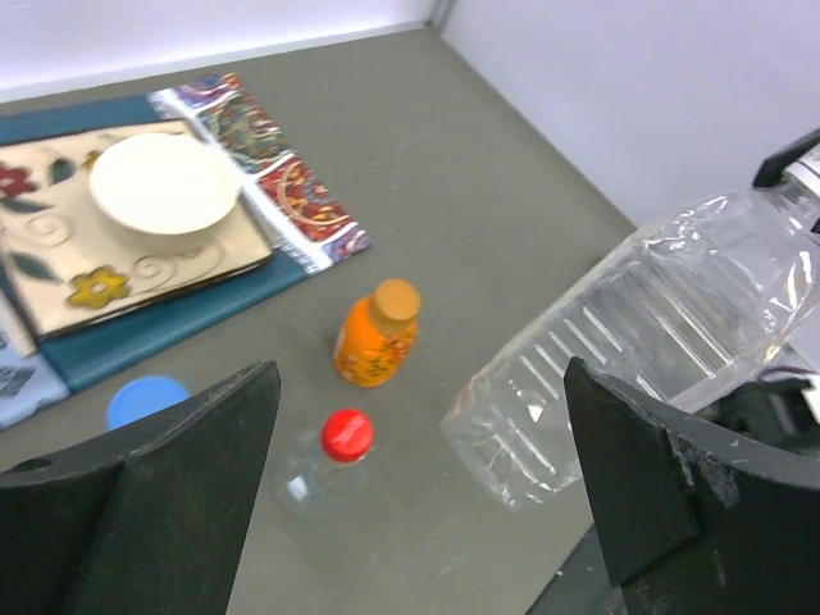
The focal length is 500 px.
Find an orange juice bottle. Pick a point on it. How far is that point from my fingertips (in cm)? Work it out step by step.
Where the fingertips would meet: pixel (419, 372), depth ≈ 14.9 cm
Orange juice bottle: pixel (379, 329), depth ≈ 41.1 cm
Ahead = object depth - fingertip depth = 41.1 - 14.9 = 26.2 cm
Right of the fingertips ≈ -3.1 cm
Down from the fingertips ≈ -0.1 cm
Distance = √(ahead² + right² + down²) = √(26.2² + (-3.1)² + (-0.1)²) = 26.4 cm
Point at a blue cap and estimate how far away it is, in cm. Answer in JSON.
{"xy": [146, 396], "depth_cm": 20.7}
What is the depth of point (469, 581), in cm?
42.7
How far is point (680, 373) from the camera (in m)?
0.219
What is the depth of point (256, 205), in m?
0.549
